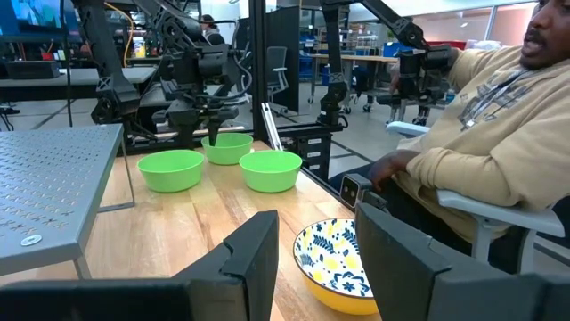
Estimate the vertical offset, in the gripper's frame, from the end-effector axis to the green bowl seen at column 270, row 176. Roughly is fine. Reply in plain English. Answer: The gripper's vertical error to the green bowl seen at column 270, row 176, expressed in its own frame, is 14 cm down.
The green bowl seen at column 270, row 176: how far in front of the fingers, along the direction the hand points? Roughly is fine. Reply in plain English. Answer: Along the tool axis, the green bowl seen at column 270, row 176 sits beyond the tool tip by 37 cm.
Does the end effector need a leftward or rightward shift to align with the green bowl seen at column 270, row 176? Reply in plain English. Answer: For alignment with the green bowl seen at column 270, row 176, the direction of travel is left.
